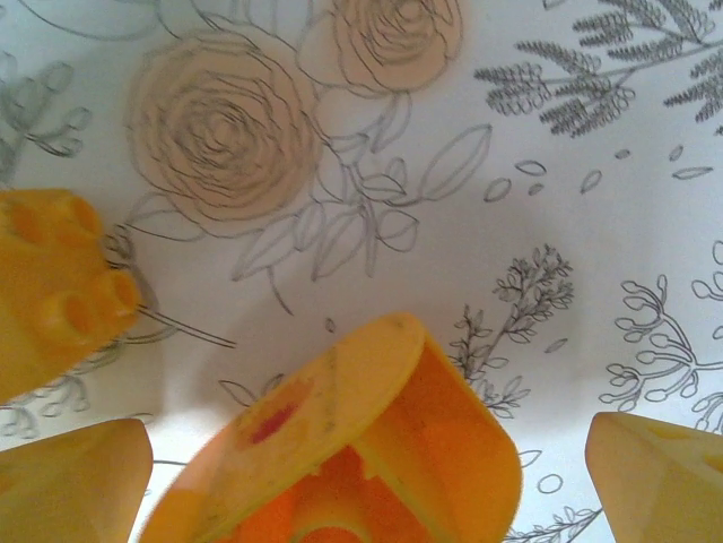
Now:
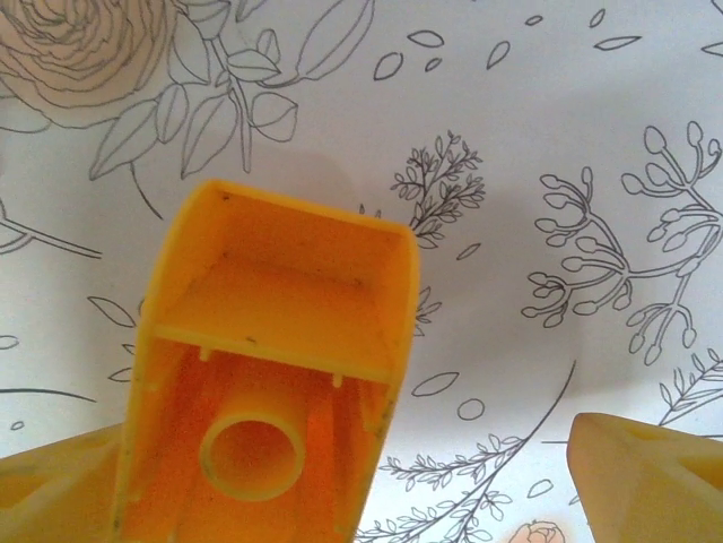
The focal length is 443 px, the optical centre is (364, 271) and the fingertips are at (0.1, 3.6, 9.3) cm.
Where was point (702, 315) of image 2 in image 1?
out of view
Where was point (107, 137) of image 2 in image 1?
[252, 245]
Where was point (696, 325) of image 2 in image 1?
out of view
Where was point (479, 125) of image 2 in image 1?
[572, 239]
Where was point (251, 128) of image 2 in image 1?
[377, 240]
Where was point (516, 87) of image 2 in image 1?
[605, 208]
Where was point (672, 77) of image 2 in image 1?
out of view
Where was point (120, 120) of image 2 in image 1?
[265, 231]
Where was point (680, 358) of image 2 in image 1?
out of view
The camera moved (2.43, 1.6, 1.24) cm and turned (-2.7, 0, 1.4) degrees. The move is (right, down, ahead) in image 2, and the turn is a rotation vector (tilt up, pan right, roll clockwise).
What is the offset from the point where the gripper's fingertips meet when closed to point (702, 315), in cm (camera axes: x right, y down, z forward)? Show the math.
Same point in image 1: out of view, so can't triangulate
Depth by eye ≈ 10.2 cm
Right of the camera = (x − centre x) × depth ÷ focal length = (702 − 364) × 10.2 ÷ 443 = 7.8 cm
Down from the camera = (y − centre y) × depth ÷ focal length = (315 − 271) × 10.2 ÷ 443 = 1.0 cm
Offset = (right, down, depth) − fingertips = (7.8, 1.0, 10.2) − (0.1, 3.6, 9.3) = (7.7, -2.6, 0.9) cm
Would closing now pinch that exact spot? no
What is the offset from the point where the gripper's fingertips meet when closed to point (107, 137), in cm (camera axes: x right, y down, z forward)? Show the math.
Same point in image 1: (252, 245)
Lens distortion: small
Without the rotation = (252, 245) rotated by (2.7, 0, -1.4) degrees = (251, 227)
Disparity in x = 251 − 107 = 144 px
Pixels from centre = 251 − 364 = -113 px
Depth = (focal length × move right − pixels from centre × move ahead) ÷ disparity = (443 × 2.43 − (-113) × 1.24) ÷ 144 = (1076.49 − (-140.12)) ÷ 144 = 1216.61 ÷ 144 = 8.4 cm
Right of the camera = (x − centre x) × depth ÷ focal length = (107 − 364) × 8.4 ÷ 443 = -4.9 cm
Down from the camera = (y − centre y) × depth ÷ focal length = (137 − 271) × 8.4 ÷ 443 = -2.5 cm
Offset = (right, down, depth) − fingertips = (-4.9, -2.5, 8.4) − (0.1, 3.6, 9.3) = (-5.0, -6.1, -0.9) cm
Would closing now pinch that exact spot? no
